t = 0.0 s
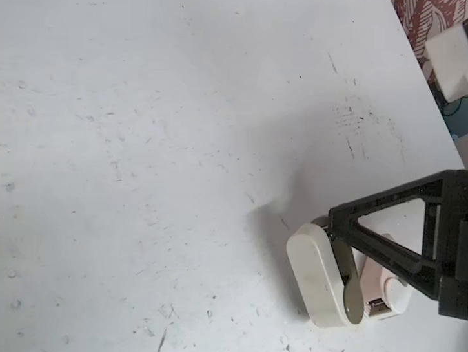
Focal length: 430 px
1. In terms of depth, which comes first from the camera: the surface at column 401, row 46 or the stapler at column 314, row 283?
the stapler at column 314, row 283
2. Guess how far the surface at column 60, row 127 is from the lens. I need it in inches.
around 9.1 inches
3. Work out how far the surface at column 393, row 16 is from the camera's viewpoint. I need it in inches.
around 22.7 inches
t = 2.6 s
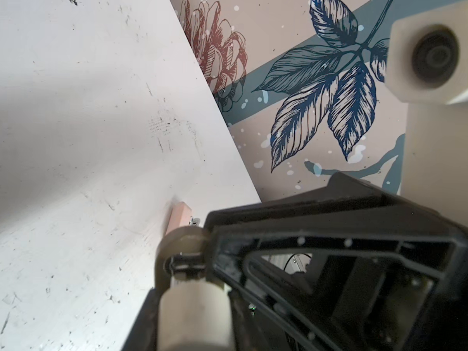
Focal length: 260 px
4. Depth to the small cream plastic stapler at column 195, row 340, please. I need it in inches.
around 2.8 inches
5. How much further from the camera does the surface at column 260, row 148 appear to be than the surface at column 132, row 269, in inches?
around 15.3 inches
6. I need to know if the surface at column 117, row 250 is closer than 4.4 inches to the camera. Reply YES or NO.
NO
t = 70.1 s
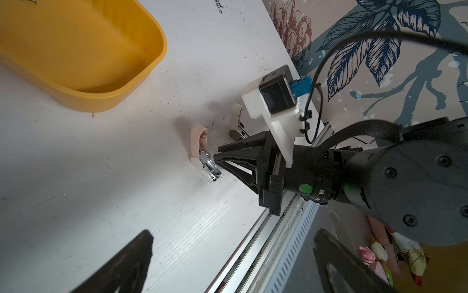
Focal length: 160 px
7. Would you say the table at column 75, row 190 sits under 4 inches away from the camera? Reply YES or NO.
NO
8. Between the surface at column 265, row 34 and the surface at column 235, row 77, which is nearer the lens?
the surface at column 235, row 77
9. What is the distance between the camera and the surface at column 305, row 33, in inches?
around 25.3 inches
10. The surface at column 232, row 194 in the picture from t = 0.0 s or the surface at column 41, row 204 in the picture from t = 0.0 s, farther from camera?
the surface at column 232, row 194 in the picture from t = 0.0 s
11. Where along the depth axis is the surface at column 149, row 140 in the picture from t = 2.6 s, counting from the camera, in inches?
around 13.7 inches
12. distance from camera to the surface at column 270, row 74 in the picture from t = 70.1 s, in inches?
around 6.3 inches
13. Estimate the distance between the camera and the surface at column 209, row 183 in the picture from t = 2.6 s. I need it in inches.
around 18.0 inches
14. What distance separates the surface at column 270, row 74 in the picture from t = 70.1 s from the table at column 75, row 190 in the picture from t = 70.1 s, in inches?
around 9.9 inches
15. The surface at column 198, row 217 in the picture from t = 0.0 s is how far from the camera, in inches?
around 10.3 inches
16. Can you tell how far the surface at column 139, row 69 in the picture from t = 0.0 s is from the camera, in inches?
around 10.9 inches
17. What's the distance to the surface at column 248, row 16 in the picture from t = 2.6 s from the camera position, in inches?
around 21.6 inches
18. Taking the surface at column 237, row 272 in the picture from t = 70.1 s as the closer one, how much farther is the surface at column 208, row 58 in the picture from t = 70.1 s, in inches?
around 4.0 inches
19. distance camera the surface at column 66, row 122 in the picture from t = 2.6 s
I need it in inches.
around 9.5 inches
